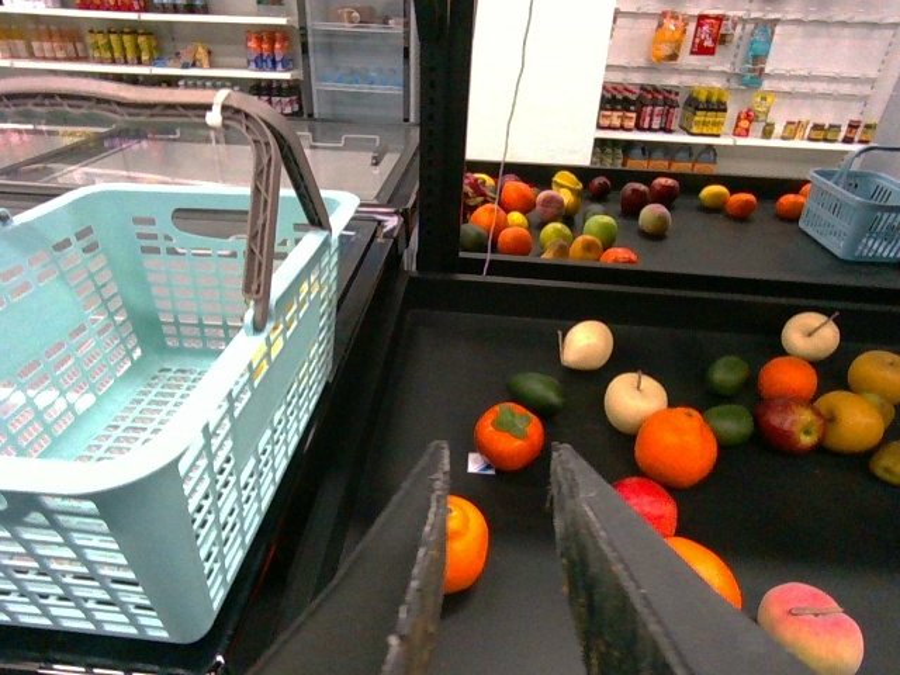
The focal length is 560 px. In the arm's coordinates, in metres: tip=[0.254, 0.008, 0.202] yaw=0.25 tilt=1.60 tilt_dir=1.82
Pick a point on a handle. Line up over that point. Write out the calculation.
Handle: at (276, 144)
Where the gripper would land: below the picture
Offset right in the picture ≈ -0.109 m
Offset up in the picture ≈ 0.258 m
Picture right, in the arm's axes = (cos(yaw), sin(yaw)) = (cos(0.25), sin(0.25)) = (0.969, 0.247)
Picture up, in the arm's axes = (-sin(yaw), cos(yaw)) = (-0.247, 0.969)
Move = offset right × picture right + offset up × picture up = -0.109 × (0.969, 0.247) + 0.258 × (-0.247, 0.969) = (-0.169, 0.223) m
Target = tip + move = (0.254, 0.008) + (-0.169, 0.223) = (0.085, 0.231) m
Distance to move = √((-0.169)² + 0.223²) = 0.280 m
Already lined up (within 0.02 m)? 0.280 ≥ 0.02, so no
